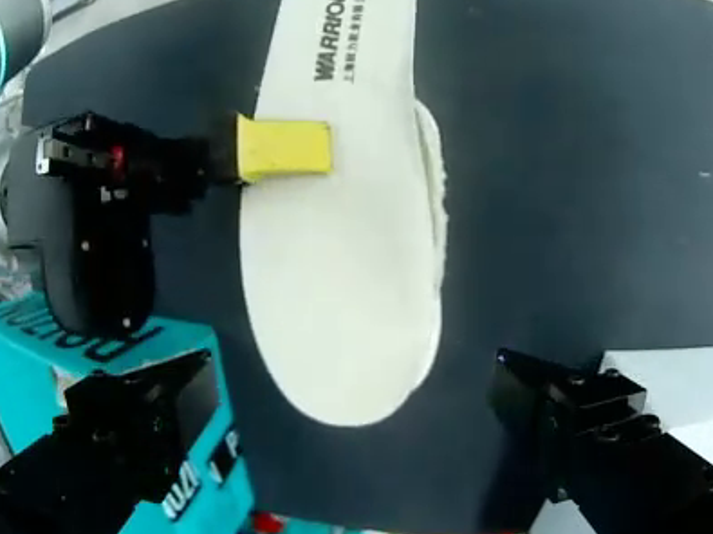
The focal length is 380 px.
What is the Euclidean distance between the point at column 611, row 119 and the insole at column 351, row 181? 28 centimeters
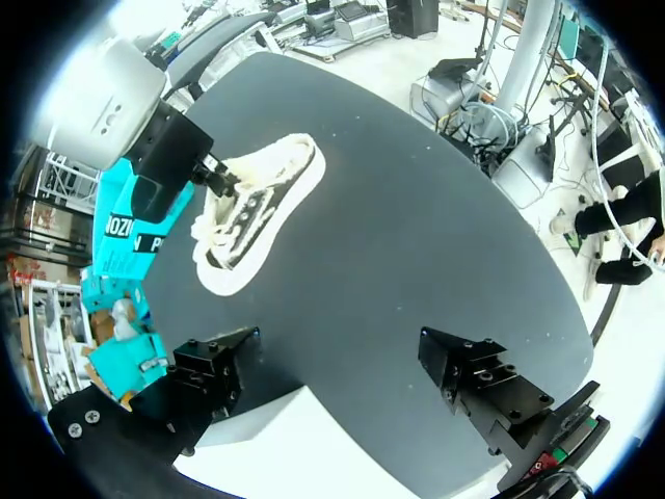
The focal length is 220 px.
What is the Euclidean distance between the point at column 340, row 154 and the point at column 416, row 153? 11 centimeters
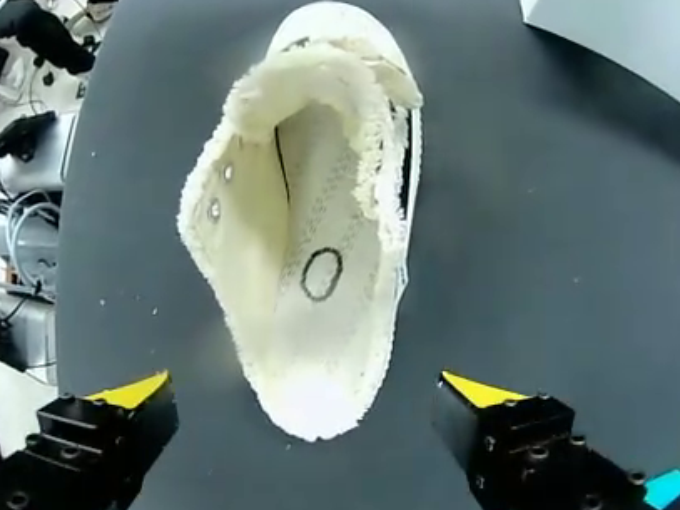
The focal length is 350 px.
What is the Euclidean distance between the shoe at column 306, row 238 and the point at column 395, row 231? 10 centimeters
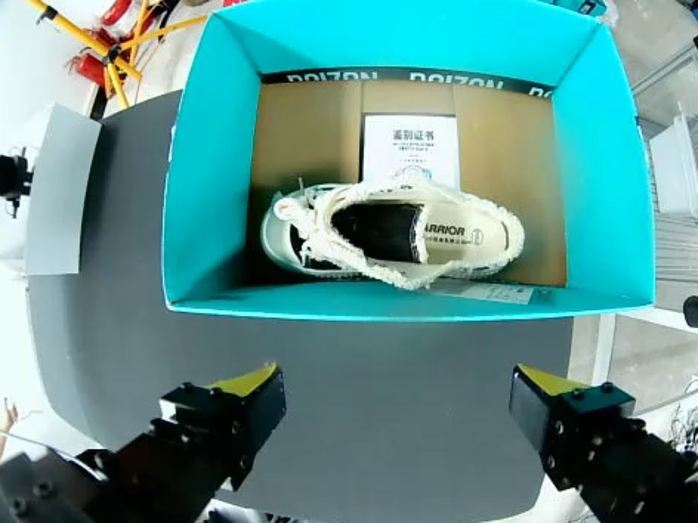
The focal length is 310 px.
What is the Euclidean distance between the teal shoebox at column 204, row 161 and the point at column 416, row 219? 21 centimeters
